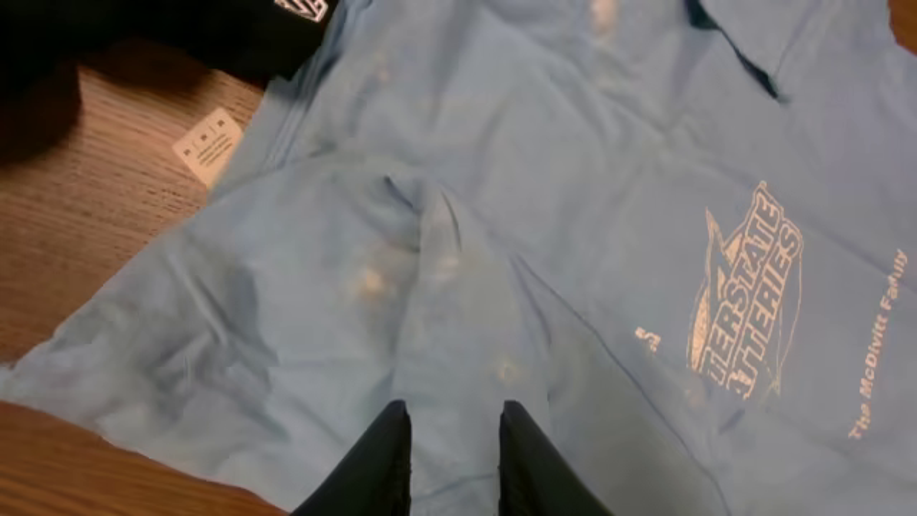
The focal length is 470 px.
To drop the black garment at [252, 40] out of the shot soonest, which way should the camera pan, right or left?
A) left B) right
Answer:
B) right
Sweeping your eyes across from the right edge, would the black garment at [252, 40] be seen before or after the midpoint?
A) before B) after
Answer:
B) after
